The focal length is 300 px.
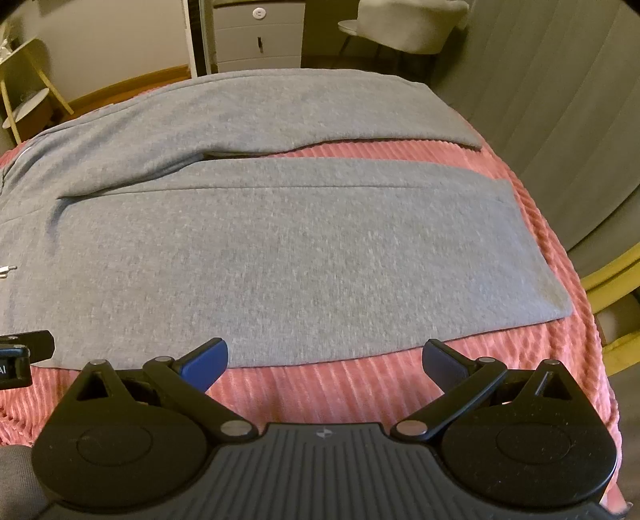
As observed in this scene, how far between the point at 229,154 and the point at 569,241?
3.690 ft

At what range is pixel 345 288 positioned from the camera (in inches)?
12.31

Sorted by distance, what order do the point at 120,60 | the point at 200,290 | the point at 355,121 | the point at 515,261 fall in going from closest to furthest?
the point at 200,290 < the point at 515,261 < the point at 355,121 < the point at 120,60

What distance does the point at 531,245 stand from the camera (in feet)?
1.245

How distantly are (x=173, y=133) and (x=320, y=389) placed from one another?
0.402 metres

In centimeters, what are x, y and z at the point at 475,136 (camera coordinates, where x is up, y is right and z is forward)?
(26.2, 29.5, 49.8)

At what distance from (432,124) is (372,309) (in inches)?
14.73

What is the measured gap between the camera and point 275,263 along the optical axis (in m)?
0.319

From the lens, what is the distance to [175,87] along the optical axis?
17.89 inches

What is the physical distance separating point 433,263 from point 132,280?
0.350m

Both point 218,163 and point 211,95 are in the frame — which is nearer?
point 218,163

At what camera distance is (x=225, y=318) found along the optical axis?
0.282 metres

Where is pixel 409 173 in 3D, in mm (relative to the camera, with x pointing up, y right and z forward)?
(135, 118, 399)

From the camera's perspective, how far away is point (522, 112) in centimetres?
87.8

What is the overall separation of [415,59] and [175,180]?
1624 mm

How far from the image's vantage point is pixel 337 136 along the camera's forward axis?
41.9cm

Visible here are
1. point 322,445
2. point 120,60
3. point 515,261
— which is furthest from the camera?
point 120,60

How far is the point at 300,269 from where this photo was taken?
31.9 centimetres

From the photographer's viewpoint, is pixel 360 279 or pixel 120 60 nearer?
pixel 360 279

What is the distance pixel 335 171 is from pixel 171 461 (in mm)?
386

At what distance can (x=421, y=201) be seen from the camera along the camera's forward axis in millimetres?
377

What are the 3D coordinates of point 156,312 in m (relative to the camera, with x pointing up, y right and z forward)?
(-0.047, -0.179, 0.274)

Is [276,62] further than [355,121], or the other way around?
[276,62]
